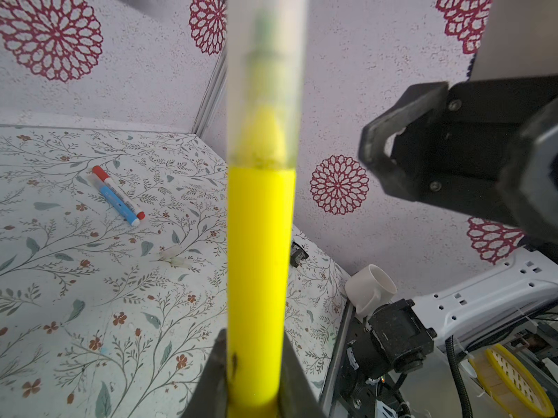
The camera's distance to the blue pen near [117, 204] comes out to 40 cm.
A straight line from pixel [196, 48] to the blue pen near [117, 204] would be 53 cm long.
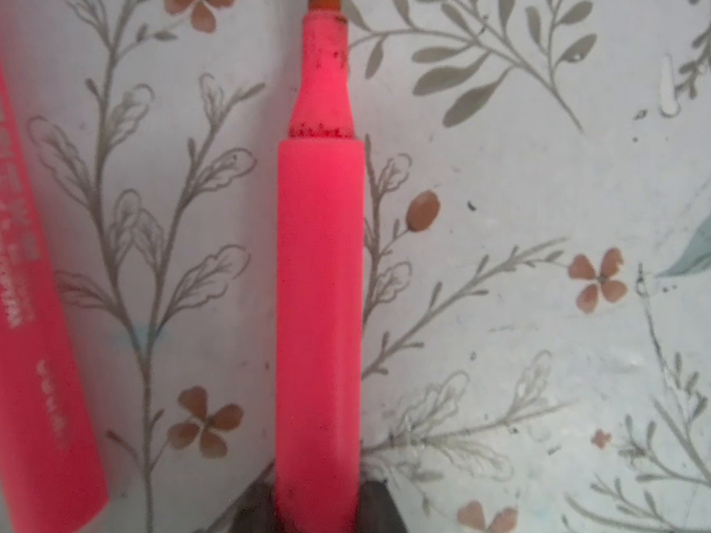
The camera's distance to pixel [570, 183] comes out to 10 cm.
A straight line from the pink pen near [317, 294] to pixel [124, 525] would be 6 cm long.
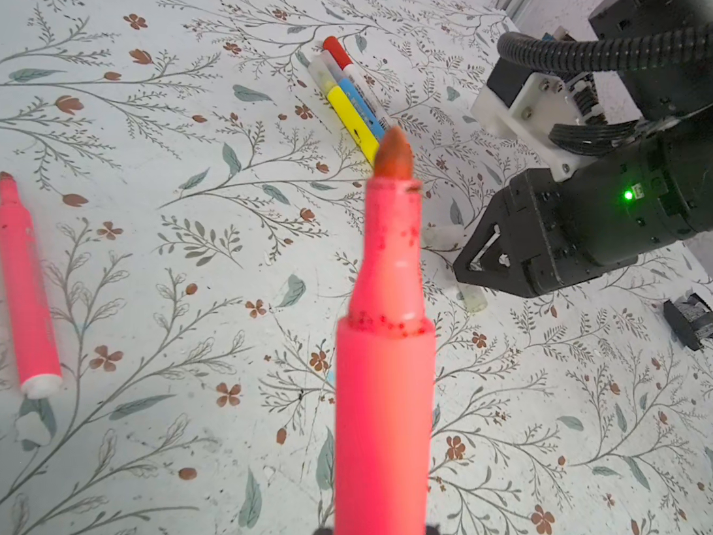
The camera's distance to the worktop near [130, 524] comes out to 19 cm.
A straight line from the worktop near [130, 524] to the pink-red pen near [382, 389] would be 19 cm long.
